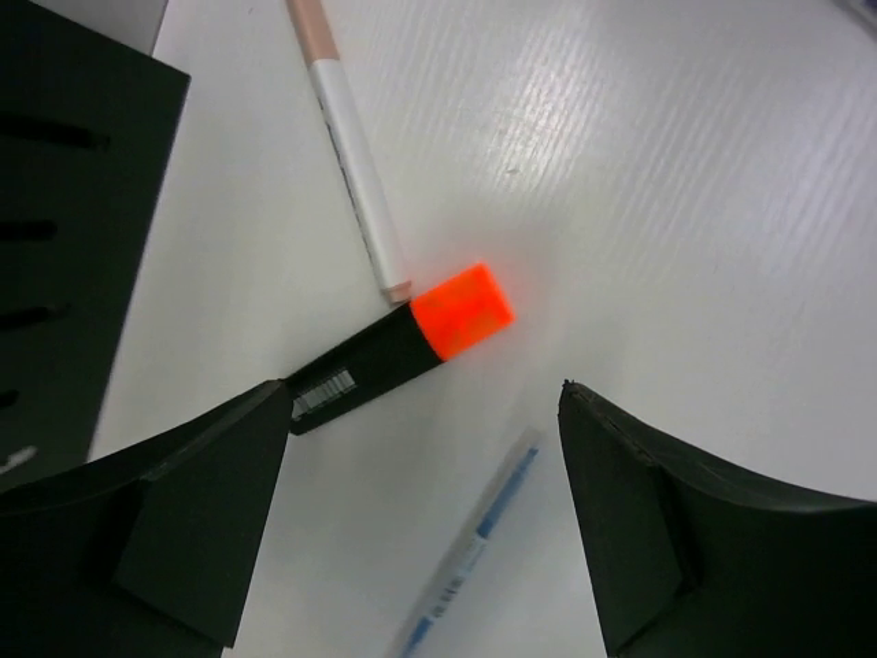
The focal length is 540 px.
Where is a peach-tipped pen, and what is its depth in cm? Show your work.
Position in the image: (350, 152)
Edge pixels: (336, 154), (367, 144)
Apparent size = √((367 − 336)² + (154 − 144)²) = 33 px
Actual size ≈ 1.3 cm
Depth = focal length × actual size ÷ apparent size = 540 × 1.3 ÷ 33 = 21.3 cm
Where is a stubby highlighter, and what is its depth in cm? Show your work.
Position in the image: (399, 350)
Edge pixels: (376, 322), (409, 380)
Apparent size = √((409 − 376)² + (380 − 322)²) = 67 px
Actual size ≈ 2.6 cm
Depth = focal length × actual size ÷ apparent size = 540 × 2.6 ÷ 67 = 21.0 cm
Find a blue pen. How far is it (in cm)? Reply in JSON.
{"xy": [473, 550], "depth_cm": 23.5}
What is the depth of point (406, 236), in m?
0.212
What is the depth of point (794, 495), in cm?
7.2
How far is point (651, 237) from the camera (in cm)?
20.2
